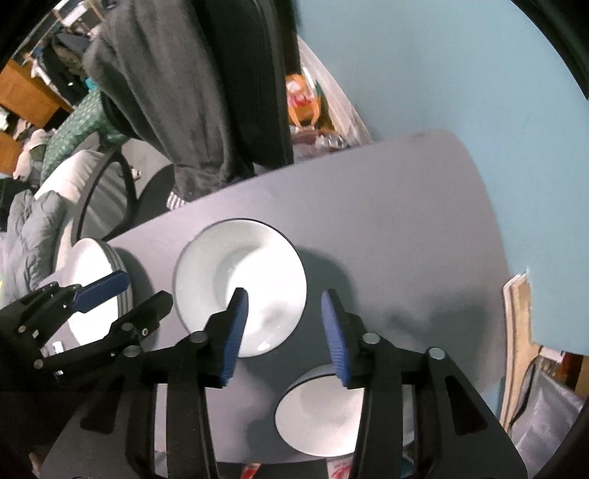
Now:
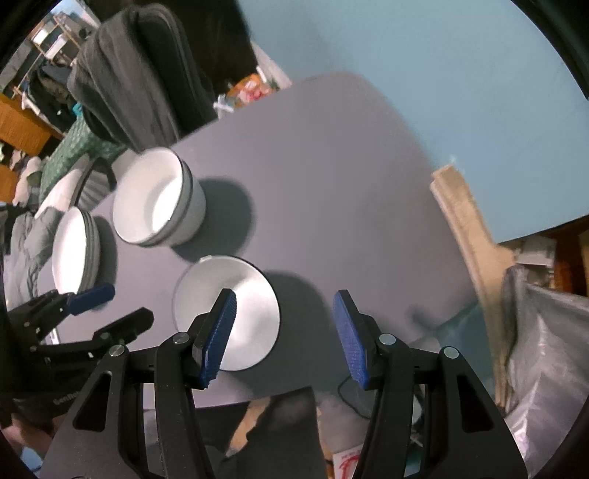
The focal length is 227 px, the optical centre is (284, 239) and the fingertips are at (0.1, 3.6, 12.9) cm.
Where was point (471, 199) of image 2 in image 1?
[529, 308]
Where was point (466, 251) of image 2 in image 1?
[511, 348]
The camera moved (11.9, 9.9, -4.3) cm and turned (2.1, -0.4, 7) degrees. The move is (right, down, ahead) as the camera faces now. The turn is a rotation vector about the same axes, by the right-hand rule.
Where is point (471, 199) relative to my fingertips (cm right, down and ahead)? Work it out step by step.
In image 1: (529, 308)
Lens distortion: too large to triangulate
Depth: about 18.5 cm
Right of the camera: about 20.5 cm
Down from the camera: about -4.5 cm
Offset = (right, down, depth) - fingertips = (20.5, -4.5, 18.5) - (0.1, 3.6, 12.9) = (20.4, -8.1, 5.6) cm
Between the fingers? no
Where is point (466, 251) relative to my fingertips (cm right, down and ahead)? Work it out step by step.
In image 1: (511, 348)
Lens distortion: too large to triangulate
Depth: about 19.6 cm
Right of the camera: about 20.5 cm
Down from the camera: about 1.3 cm
Offset = (right, down, depth) - fingertips = (20.5, 1.3, 19.6) - (0.1, 3.6, 12.9) = (20.4, -2.3, 6.7) cm
Between the fingers? no
